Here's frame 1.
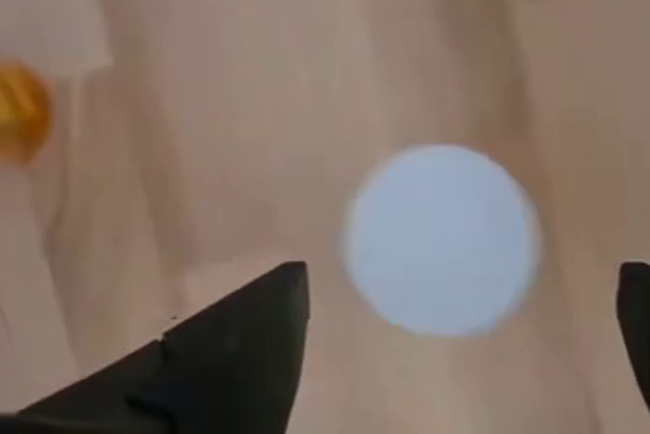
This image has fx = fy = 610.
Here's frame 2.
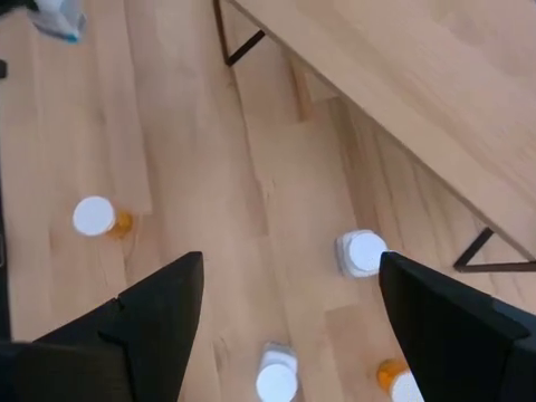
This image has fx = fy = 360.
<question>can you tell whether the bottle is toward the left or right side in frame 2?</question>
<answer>left</answer>
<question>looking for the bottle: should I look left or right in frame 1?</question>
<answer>right</answer>
